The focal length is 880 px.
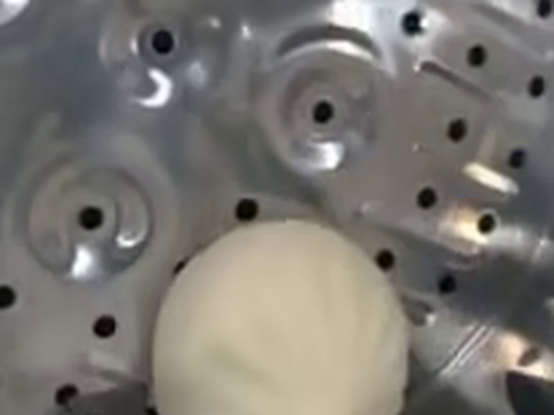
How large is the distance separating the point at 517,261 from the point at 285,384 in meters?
0.095

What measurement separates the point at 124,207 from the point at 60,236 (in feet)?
0.062

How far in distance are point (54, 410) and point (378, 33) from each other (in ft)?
0.470

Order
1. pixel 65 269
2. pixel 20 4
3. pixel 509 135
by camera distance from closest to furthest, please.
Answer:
pixel 20 4
pixel 65 269
pixel 509 135

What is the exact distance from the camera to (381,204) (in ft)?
0.876

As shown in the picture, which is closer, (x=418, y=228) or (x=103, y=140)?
(x=103, y=140)

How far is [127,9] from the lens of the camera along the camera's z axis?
0.752 ft

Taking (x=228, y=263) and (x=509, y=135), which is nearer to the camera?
(x=228, y=263)

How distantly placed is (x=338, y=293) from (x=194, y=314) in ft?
0.128

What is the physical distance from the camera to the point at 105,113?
235 mm

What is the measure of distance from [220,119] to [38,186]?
0.171 ft

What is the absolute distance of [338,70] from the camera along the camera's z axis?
0.252m

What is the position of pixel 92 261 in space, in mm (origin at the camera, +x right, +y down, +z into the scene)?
(-51, 15, 246)

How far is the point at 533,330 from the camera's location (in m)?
0.270

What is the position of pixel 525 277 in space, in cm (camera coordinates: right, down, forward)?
(8.0, 2.2, 28.1)

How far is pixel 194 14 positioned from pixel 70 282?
0.266 ft

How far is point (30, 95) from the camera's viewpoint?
0.749 feet

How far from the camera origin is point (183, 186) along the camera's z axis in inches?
9.74

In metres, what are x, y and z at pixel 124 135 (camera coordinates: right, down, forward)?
(-0.041, -0.019, 0.239)

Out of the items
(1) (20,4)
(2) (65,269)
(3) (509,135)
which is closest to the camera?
(1) (20,4)

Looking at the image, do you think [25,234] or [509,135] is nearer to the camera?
[25,234]

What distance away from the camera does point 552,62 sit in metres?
0.269

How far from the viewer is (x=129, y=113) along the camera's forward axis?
0.779ft
